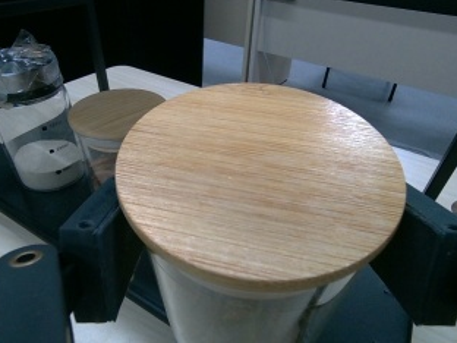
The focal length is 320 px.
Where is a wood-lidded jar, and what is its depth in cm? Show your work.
Pixel: (261, 204)
Edge pixels: (123, 213), (402, 213)
Span in the image = 402 - 123 = 279 px
Physical span: about 5.0 cm
Depth = focal length * physical span / span in the image = 320 * 5.0 / 279 = 5.7 cm
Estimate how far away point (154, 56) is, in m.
1.418
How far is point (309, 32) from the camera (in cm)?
148.1
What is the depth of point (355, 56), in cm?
142.1
